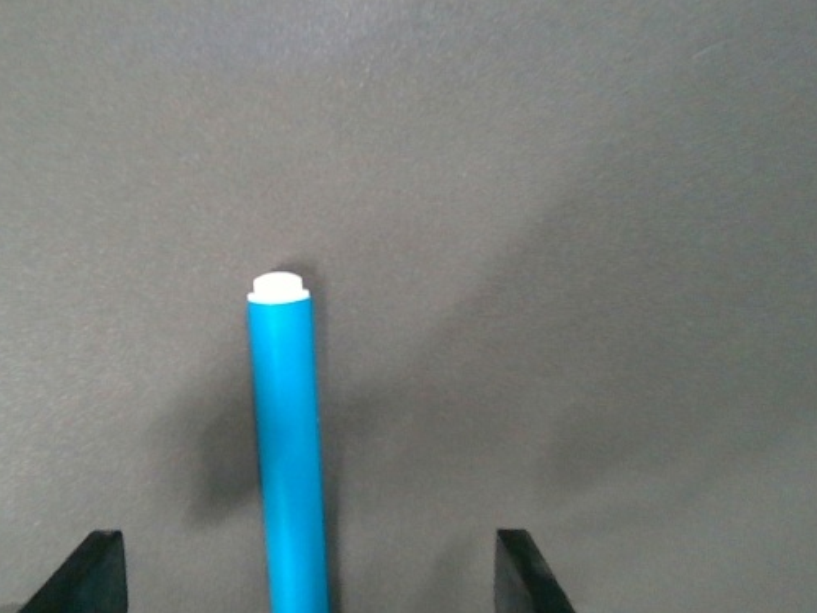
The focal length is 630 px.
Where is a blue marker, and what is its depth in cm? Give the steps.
Pixel: (278, 303)
Endpoints: (264, 497), (323, 494)
Span in the image = √((323 − 264)² + (497 − 494)²) = 59 px
Real span ≈ 1.5 cm
Depth = focal length × real span / span in the image = 630 × 1.5 / 59 = 16.0 cm
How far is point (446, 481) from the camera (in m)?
0.171
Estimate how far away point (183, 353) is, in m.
0.163
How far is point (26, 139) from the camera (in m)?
0.153
